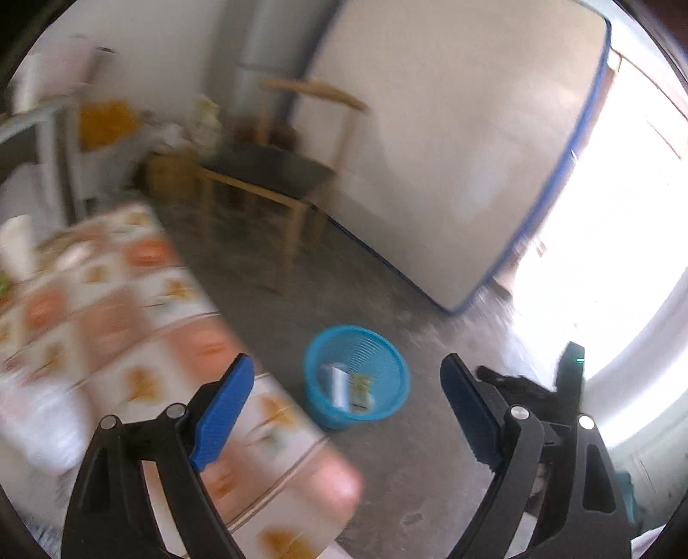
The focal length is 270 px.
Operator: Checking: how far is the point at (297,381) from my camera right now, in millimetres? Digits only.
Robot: 735
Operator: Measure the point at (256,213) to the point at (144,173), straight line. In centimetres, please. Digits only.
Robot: 66.7
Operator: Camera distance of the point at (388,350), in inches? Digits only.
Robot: 25.8
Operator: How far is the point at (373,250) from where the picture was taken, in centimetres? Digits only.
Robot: 132.5
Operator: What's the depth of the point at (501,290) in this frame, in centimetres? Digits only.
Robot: 150.4
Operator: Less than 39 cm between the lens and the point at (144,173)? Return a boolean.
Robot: false
